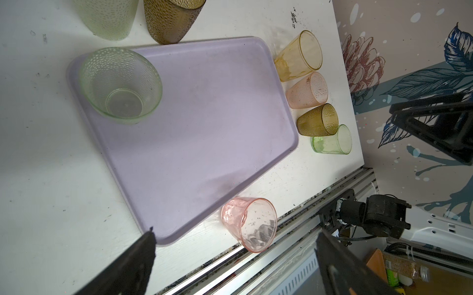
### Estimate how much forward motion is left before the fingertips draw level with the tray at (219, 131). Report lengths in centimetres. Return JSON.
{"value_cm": 23.4}

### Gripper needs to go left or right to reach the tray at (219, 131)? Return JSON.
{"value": "left"}

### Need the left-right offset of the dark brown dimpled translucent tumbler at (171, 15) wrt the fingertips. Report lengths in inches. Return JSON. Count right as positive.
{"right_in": -3.1}

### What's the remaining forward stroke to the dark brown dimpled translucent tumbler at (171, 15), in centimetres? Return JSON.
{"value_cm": 20.1}

